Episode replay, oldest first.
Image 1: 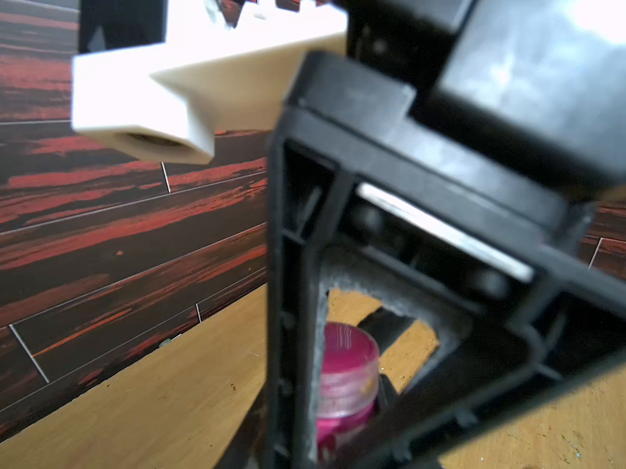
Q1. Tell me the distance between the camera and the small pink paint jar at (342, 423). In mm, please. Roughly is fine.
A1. 70 mm

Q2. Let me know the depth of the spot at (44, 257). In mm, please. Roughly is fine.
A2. 352 mm

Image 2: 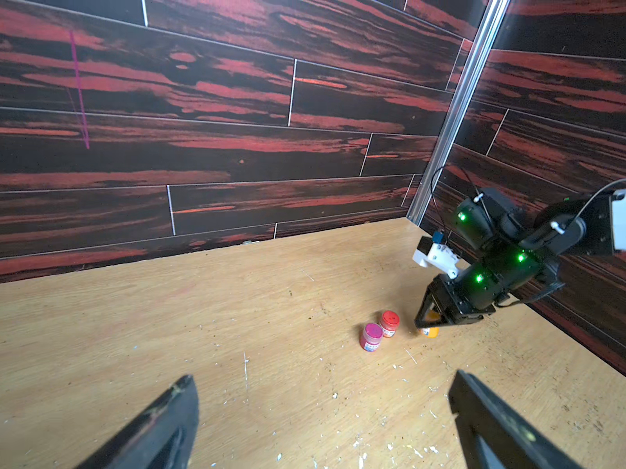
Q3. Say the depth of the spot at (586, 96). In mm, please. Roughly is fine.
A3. 512 mm

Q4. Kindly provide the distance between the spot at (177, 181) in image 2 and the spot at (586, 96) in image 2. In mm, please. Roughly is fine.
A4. 817 mm

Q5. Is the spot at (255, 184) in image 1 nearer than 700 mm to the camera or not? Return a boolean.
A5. true

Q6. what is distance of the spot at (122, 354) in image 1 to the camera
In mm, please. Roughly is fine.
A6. 459 mm

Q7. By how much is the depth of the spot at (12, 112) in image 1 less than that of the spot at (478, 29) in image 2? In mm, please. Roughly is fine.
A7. 336 mm

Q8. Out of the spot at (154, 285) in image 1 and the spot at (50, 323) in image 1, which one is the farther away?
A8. the spot at (154, 285) in image 1

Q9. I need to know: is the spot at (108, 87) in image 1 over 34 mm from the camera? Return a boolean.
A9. true

